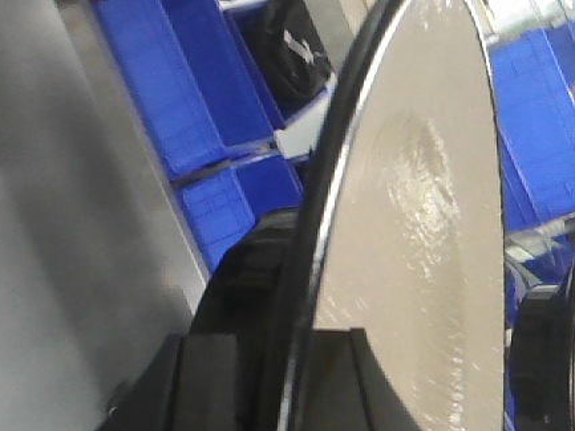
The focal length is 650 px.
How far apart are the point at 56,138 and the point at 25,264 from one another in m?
0.395

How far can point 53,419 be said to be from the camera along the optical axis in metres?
1.369

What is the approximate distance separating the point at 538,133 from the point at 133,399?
1415 mm

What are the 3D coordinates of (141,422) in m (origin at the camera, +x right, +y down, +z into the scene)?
(-0.019, 0.027, 0.085)

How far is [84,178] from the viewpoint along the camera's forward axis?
1.732m

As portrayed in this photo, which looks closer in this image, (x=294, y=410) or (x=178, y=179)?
(x=294, y=410)

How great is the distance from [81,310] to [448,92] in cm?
147.2

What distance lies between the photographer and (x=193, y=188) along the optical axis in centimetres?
125.9

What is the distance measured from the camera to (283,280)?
0.321 feet

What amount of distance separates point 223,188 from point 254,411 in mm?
1166

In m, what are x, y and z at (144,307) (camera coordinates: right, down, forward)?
(-0.378, 0.243, 1.717)

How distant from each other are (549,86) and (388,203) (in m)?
1.347

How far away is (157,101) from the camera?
4.103 feet

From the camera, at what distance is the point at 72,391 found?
4.723 feet

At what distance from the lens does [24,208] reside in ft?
4.938

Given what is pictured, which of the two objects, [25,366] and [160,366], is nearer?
[160,366]

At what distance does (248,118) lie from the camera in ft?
4.782

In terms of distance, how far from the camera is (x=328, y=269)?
6.08 inches

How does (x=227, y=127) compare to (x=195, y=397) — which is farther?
(x=227, y=127)

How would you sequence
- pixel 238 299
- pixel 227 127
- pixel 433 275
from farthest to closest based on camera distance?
1. pixel 227 127
2. pixel 433 275
3. pixel 238 299

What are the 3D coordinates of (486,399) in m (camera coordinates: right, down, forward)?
(0.075, 0.069, 0.250)

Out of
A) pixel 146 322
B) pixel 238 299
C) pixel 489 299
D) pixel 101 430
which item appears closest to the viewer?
pixel 101 430

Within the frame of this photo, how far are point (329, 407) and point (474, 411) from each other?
168 mm
